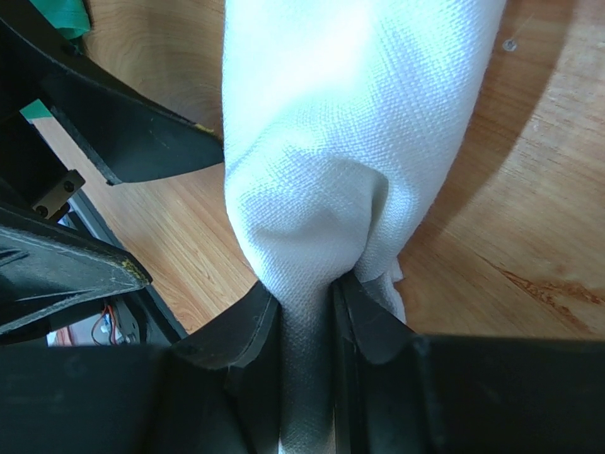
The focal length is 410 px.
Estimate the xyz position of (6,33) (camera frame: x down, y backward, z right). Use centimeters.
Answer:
(-7.9, -16.6, -12.1)

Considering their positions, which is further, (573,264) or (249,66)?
(249,66)

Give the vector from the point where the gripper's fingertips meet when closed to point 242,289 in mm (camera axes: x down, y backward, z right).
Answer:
(17, -75, -35)

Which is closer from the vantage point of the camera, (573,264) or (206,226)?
(573,264)

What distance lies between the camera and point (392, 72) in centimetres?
8.9

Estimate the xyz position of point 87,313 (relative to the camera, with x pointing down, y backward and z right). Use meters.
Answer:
(0.090, -0.424, -0.223)

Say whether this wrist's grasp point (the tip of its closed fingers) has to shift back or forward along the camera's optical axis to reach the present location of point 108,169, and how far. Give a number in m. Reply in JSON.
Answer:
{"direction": "forward", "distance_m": 0.055}

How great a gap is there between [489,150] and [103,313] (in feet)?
1.437

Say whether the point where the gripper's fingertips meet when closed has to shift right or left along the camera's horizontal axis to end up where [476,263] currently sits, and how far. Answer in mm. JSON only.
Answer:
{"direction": "right", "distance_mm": 47}

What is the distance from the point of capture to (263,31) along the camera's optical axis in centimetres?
11.0

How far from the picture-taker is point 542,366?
3.2 cm

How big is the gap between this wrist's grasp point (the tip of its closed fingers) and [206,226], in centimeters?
10.3

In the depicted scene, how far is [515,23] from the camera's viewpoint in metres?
0.088

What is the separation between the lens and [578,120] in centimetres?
8.4

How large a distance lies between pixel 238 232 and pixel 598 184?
3.38 inches

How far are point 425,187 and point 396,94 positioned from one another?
0.081 feet

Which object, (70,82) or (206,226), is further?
(206,226)

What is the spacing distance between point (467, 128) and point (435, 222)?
0.029 meters

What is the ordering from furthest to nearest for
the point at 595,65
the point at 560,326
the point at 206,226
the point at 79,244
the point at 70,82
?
the point at 206,226 → the point at 70,82 → the point at 79,244 → the point at 560,326 → the point at 595,65

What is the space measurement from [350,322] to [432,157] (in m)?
0.043

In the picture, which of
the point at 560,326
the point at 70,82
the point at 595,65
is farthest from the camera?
the point at 70,82

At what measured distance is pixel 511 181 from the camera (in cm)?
9.9

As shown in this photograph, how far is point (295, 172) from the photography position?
100 millimetres

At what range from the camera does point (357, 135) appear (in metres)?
0.094

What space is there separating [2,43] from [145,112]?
0.213 feet

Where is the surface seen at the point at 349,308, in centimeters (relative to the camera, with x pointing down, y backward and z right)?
(2.0, -9.9, 1.2)

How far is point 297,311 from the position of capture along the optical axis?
10.8cm
